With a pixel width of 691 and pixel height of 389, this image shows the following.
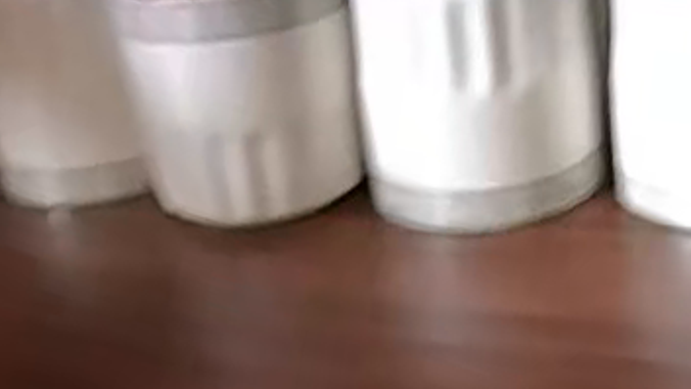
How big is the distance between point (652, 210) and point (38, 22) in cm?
18.3

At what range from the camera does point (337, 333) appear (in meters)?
0.34

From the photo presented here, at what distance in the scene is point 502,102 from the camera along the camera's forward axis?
1.055ft

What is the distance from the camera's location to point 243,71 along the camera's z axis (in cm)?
33.3

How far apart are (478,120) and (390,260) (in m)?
0.05

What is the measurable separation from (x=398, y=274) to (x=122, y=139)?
9.1cm

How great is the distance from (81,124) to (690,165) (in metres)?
0.18

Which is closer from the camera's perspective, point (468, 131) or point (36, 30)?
point (468, 131)

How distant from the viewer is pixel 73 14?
1.210ft

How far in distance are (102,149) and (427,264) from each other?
0.10 m

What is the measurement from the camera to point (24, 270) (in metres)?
0.38

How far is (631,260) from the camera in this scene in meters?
0.33

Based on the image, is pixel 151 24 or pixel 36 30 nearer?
pixel 151 24

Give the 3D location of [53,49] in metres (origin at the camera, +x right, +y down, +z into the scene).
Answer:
(-0.083, -0.041, 0.377)

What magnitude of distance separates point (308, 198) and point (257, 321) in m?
0.04

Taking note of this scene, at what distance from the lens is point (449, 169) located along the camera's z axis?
1.090ft

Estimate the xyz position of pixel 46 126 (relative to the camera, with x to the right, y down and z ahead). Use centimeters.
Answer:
(-8.8, -2.0, 39.1)

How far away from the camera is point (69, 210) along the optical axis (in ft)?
1.33

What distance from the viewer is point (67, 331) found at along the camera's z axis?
0.35 meters

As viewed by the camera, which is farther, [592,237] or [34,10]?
[34,10]

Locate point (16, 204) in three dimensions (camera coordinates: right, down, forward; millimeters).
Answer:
(-101, 3, 408)
